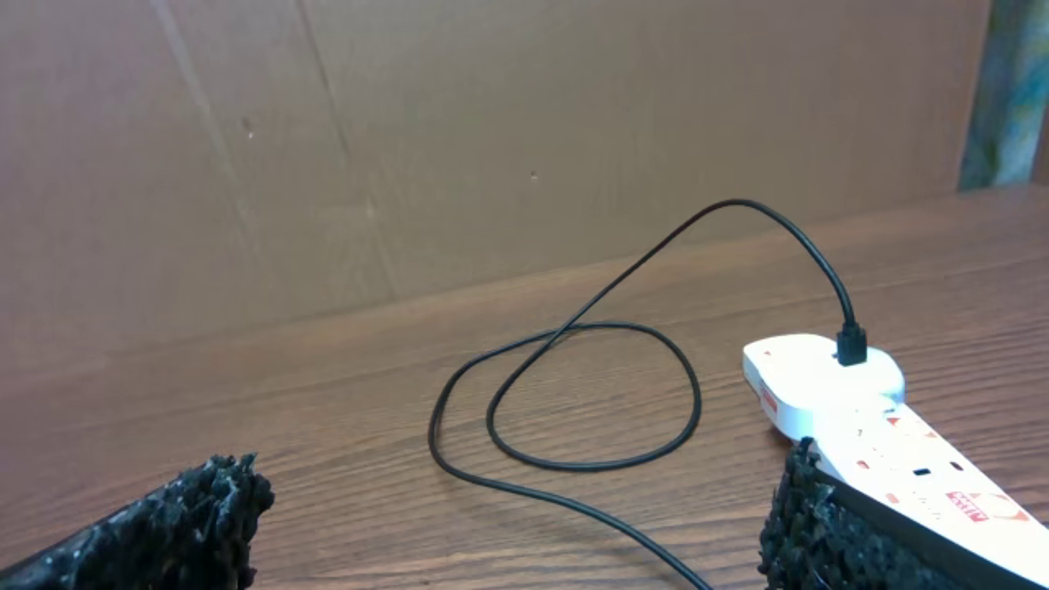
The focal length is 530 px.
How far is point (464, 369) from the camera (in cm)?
47.4
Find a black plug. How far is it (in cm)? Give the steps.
Pixel: (854, 335)
Edges: (851, 323), (851, 364)
Span in the image = 364 - 323 = 41 px
Actual span ≈ 2.3 cm
Distance from the camera = focal length · actual span / span in the image = 530 · 2.3 / 41 = 29.7 cm
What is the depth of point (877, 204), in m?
0.597
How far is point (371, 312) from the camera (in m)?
0.630
